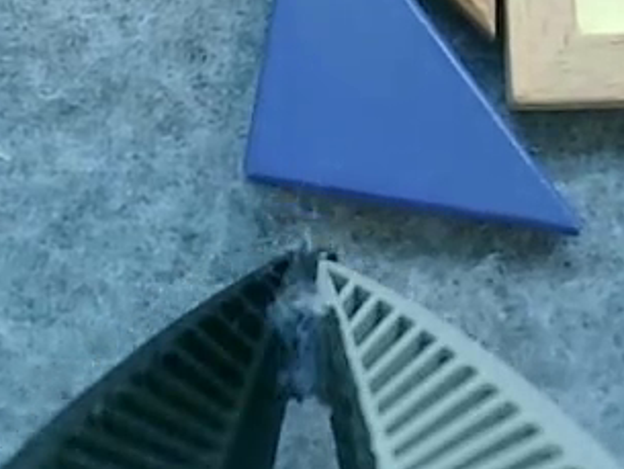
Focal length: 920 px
Can you tell me which is farther away, the spot at (146, 295) or the spot at (575, 445)?

spot at (146, 295)

what's the real distance the dark blue triangle near (363, 95) to the spot at (146, 295)
[m] Leave out the unit.

0.04

Let me know the depth of the dark blue triangle near (363, 95). [m] Leave out the unit.

0.12

What's the z-distance of the spot at (5, 11) from the camera? [m] Leave out the unit.

0.14

Judging from the image, how far is the spot at (575, 445) from the spot at (5, 11)? [m] Leave out the unit.

0.10

